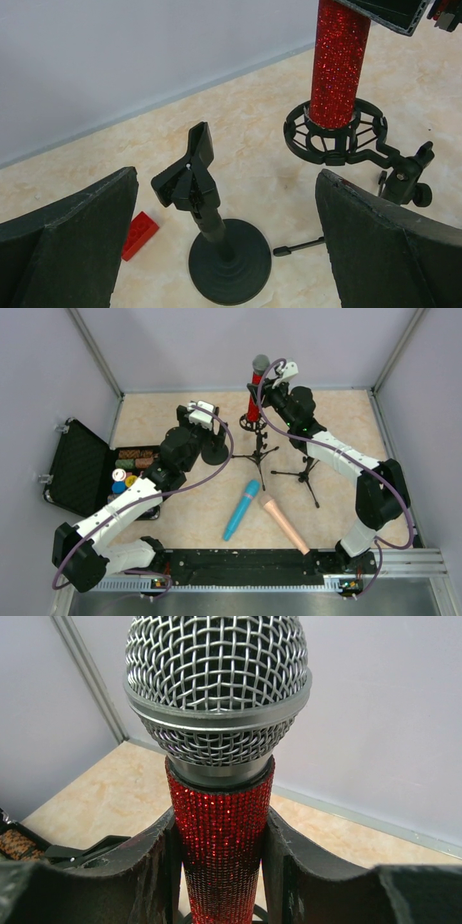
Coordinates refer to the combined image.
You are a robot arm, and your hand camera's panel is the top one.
forward distance from the fingertips along the gripper's pointing direction to the small red block at <139, 234> = 9.5 cm.
estimated depth of the round-base clip stand at <215, 230> = 30.0 cm.
the round-base clip stand at <215, 230> lateral offset from the fingertips = 0.7 cm to the left.
the small red block at <139, 234> offset from gripper (L/R) = 11.9 cm to the left.
